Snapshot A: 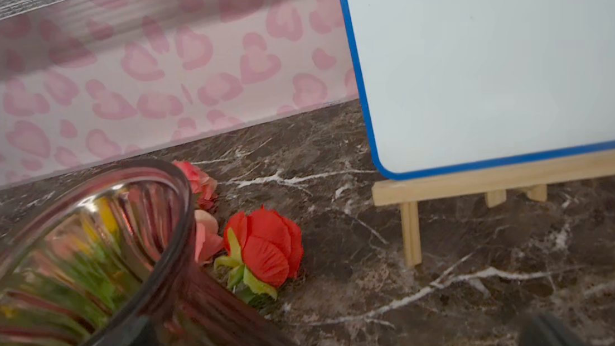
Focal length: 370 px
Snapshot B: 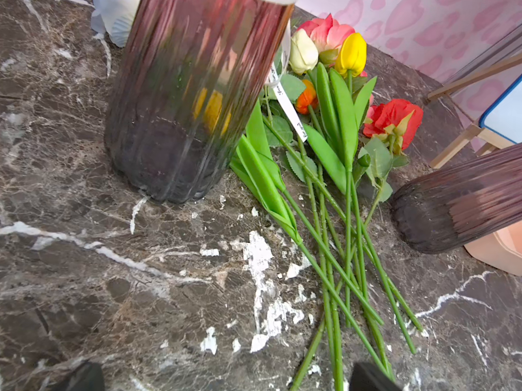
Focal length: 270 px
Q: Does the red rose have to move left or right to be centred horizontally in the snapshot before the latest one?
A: right
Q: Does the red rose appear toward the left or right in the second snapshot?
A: right
